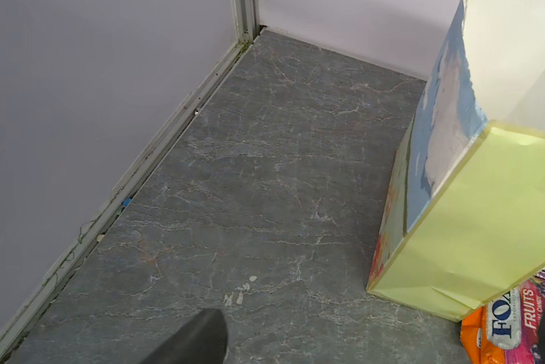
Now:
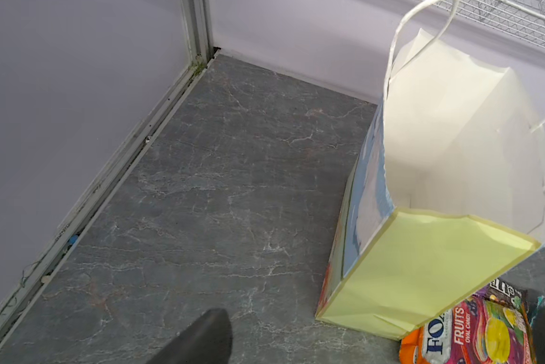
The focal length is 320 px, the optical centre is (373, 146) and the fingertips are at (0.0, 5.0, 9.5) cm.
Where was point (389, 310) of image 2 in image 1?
[455, 279]
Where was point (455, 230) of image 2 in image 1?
out of view
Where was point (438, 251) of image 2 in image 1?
[532, 190]
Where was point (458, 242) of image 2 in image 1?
out of view
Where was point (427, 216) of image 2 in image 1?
[527, 135]
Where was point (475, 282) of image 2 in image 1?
out of view
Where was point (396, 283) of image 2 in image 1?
[469, 241]
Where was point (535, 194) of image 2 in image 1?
out of view
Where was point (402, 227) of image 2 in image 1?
[495, 150]
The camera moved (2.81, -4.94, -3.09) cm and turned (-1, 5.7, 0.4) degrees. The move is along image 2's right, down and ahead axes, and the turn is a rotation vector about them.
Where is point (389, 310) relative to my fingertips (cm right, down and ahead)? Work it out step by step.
Same point in image 1: (455, 279)
Lens distortion: small, but non-square pixels can throw off triangulation
Depth by eye ≈ 32.5 cm
Right of the camera ≈ 1.6 cm
Down from the camera ≈ 15.6 cm
From the fingertips = (right, down, depth) - fingertips = (1.6, 15.6, 32.5) - (0.0, 5.0, 9.5) = (1.6, 10.6, 23.0) cm
Would the fingertips close on that exact spot? no
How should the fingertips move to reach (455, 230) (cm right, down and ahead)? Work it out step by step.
Same point in image 1: out of view, so can't triangulate
Depth by eye ≈ 21.4 cm
Right of the camera ≈ 5.5 cm
Down from the camera ≈ 5.2 cm
From the fingertips = (right, down, depth) - fingertips = (5.5, 5.2, 21.4) - (0.0, 5.0, 9.5) = (5.5, 0.2, 11.9) cm
Would the fingertips close on that exact spot? no
